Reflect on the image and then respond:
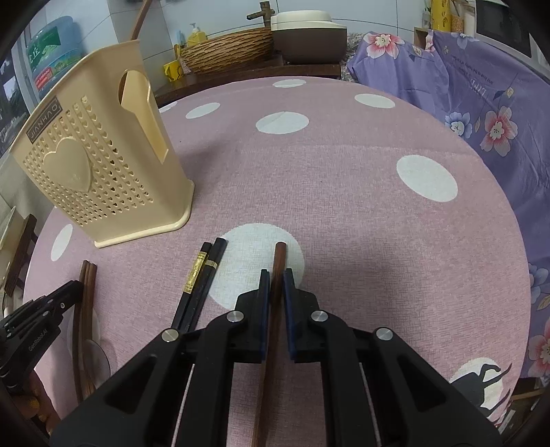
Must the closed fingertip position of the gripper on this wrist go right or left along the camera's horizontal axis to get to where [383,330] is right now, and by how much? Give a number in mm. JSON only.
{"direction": "right", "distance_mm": 40}

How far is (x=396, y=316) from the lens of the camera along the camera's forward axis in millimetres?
103

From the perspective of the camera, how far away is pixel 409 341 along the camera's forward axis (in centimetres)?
9.1

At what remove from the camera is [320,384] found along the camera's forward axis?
0.288ft

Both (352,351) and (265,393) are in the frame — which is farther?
(265,393)

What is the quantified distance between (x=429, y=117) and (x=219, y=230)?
351 mm

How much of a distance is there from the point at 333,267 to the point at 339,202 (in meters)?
0.06

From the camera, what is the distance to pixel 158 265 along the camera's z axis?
15.0 centimetres

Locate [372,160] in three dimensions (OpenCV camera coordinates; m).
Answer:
(0.096, -0.061, 0.188)

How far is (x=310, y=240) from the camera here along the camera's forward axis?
5.73 inches

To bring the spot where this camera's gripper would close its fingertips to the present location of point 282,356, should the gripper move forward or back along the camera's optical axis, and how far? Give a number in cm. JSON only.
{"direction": "back", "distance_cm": 2.8}

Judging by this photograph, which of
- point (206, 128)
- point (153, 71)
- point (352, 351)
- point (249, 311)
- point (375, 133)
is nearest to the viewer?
point (352, 351)

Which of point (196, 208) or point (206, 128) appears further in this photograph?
point (206, 128)

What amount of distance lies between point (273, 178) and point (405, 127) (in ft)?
0.66

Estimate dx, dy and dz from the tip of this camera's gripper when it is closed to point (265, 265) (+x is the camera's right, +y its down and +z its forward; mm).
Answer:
(-8, -8, 9)

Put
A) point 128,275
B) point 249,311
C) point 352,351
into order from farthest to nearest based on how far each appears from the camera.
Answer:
point 128,275 > point 249,311 > point 352,351

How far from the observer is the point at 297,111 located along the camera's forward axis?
0.28 m

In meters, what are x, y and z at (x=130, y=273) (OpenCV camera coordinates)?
(-0.127, 0.045, 0.149)

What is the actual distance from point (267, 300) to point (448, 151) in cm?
26.9

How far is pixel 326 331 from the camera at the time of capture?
69mm

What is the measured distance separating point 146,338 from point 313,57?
707mm

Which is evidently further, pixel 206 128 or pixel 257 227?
pixel 206 128

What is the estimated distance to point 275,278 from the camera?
0.417 ft

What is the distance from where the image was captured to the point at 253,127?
0.26m

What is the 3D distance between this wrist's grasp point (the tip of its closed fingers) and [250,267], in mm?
21

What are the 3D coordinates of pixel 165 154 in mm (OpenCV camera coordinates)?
(-89, -54, 148)

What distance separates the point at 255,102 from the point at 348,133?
7.39 inches
